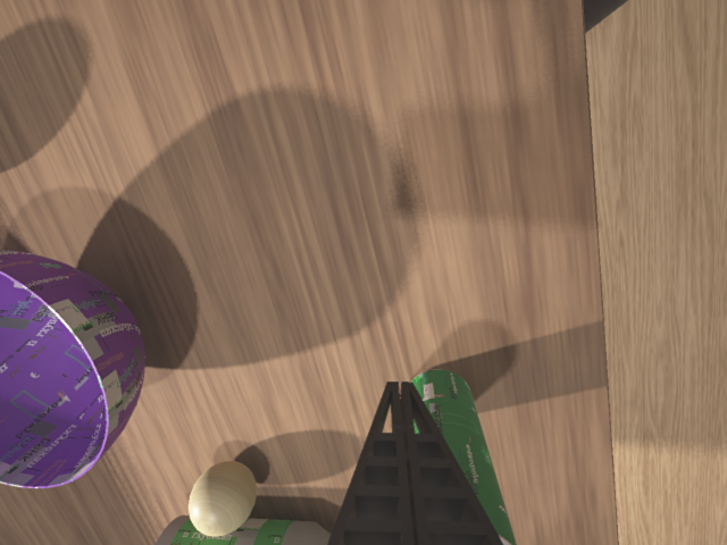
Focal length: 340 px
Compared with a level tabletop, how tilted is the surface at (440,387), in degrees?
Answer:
90
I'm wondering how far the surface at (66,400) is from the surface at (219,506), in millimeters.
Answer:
164
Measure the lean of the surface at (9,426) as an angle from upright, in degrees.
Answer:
20
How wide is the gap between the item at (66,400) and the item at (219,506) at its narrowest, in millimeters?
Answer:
82
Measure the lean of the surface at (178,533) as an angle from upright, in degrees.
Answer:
1
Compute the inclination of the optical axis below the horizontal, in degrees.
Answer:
72
